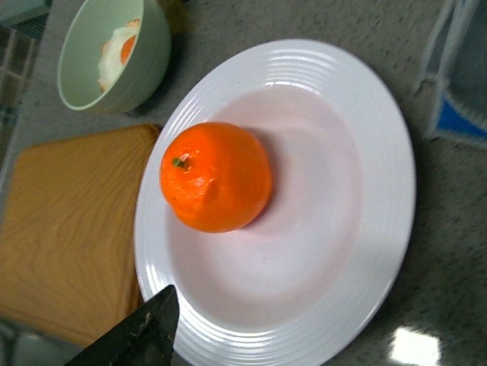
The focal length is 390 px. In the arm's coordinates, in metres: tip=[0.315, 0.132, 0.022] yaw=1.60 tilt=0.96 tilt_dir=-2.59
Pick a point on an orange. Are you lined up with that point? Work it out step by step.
Orange: pixel (216, 177)
Where the gripper would land, going straight down: (450, 306)
Offset right in the image ≈ -0.112 m
Offset up in the image ≈ 0.074 m
Image right, in the arm's axes = (cos(yaw), sin(yaw)) = (cos(1.60), sin(1.60)) = (-0.029, 1.000)
Image up, in the arm's axes = (-sin(yaw), cos(yaw)) = (-1.000, -0.029)
Move = offset right * image right + offset up * image up = -0.112 * (-0.029, 1.000) + 0.074 * (-1.000, -0.029) = (-0.071, -0.114) m
Target = tip + move = (0.315, 0.132) + (-0.071, -0.114) = (0.244, 0.018) m
Distance to move = sqrt((-0.071)^2 + (-0.114)^2) = 0.134 m
Lined up (within 0.02 m)? 0.134 >= 0.02, so no
